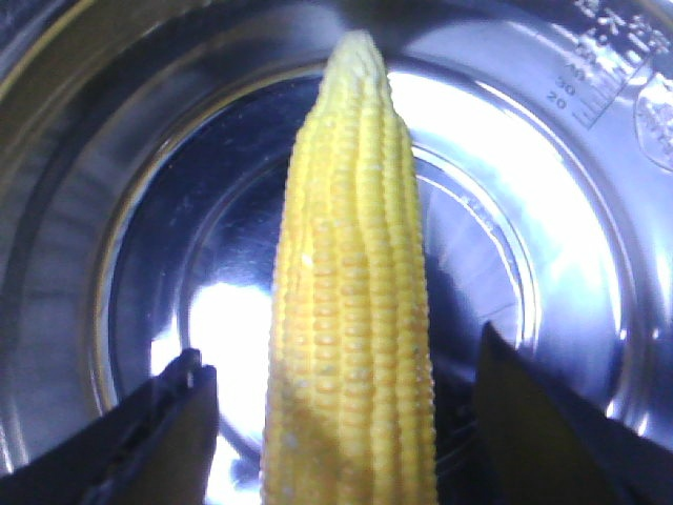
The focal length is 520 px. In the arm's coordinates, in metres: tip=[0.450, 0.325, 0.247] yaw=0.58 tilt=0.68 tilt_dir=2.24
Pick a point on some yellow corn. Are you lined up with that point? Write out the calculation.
Yellow corn: pixel (351, 317)
Going straight down, the gripper lands at: (352, 386)
Error right in the picture ≈ 0.000 m
Error up in the picture ≈ 0.019 m
Picture right, in the arm's axes = (cos(yaw), sin(yaw)) = (cos(0.58), sin(0.58)) = (0.836, 0.548)
Picture up, in the arm's axes = (-sin(yaw), cos(yaw)) = (-0.548, 0.836)
Move = error right × picture right + error up × picture up = 0.000 × (0.836, 0.548) + 0.019 × (-0.548, 0.836) = (-0.010, 0.016) m
Target = tip + move = (0.450, 0.325) + (-0.010, 0.016) = (0.440, 0.341) m
Distance to move = √((-0.010)² + 0.016²) = 0.019 m
Lined up (within 0.02 m)? 0.019 < 0.02, so yes
